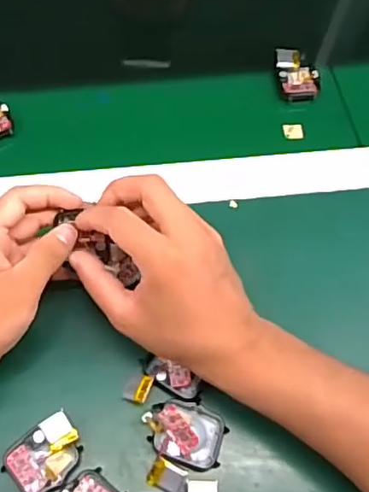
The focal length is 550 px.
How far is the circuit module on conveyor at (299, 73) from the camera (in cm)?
52.0
